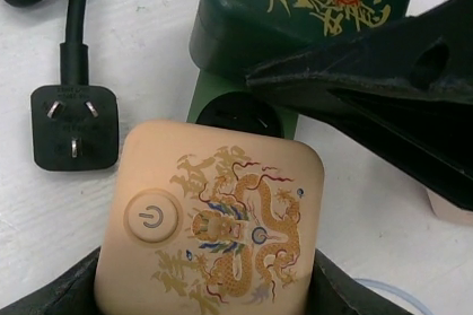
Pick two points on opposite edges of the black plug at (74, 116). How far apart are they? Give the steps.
Physical size ≈ 5.3 cm
Edges: (71, 43), (77, 170)
Size in pixels = √((77 - 71)² + (170 - 43)²) = 127 px
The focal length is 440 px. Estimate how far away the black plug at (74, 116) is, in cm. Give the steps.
Depth = focal length · physical size / size in pixels = 440 · 5.3 / 127 = 18.4 cm
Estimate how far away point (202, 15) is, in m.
0.126
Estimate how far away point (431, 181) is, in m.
0.125
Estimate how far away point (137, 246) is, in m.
0.113
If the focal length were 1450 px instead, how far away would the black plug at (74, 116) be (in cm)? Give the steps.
Depth = focal length · physical size / size in pixels = 1450 · 5.3 / 127 = 60.5 cm
